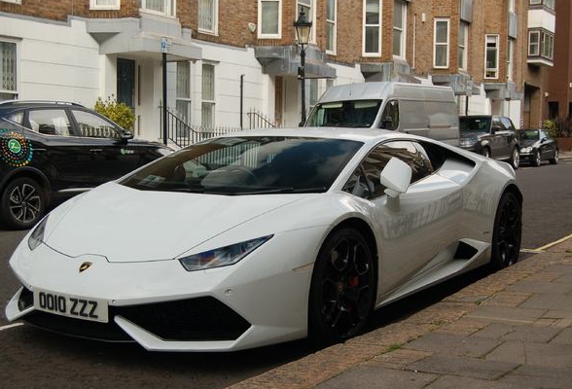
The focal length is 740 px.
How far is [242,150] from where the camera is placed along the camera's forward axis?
536 centimetres

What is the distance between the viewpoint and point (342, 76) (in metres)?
28.4

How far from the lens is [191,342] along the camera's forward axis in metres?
3.86

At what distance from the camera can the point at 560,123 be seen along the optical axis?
45.5 meters

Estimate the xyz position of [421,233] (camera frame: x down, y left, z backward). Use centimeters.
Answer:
(28, -98, -533)

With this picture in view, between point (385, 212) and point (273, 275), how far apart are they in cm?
129

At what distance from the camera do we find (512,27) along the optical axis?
149 ft

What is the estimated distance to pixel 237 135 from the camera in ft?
19.1

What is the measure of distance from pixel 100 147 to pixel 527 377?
889 cm

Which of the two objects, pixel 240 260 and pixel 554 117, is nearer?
pixel 240 260

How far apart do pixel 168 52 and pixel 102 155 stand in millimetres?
7738

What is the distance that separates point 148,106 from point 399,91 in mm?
6911

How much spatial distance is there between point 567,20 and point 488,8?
14.6 meters

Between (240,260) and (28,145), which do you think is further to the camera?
(28,145)

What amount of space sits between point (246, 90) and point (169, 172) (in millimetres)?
18433

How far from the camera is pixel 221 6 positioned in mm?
22330

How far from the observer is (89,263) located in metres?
4.09

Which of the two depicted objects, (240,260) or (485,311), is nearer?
(240,260)

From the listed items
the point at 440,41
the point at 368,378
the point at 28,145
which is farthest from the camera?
the point at 440,41

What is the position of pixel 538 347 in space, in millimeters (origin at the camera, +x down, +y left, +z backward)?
(825, -1360, -3962)

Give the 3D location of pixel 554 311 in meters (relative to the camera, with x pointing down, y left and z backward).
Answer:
(0.77, -1.76, -4.83)

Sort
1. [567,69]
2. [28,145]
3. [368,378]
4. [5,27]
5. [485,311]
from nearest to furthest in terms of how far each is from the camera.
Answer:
[368,378]
[485,311]
[28,145]
[5,27]
[567,69]

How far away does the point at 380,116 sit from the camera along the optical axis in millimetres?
16173
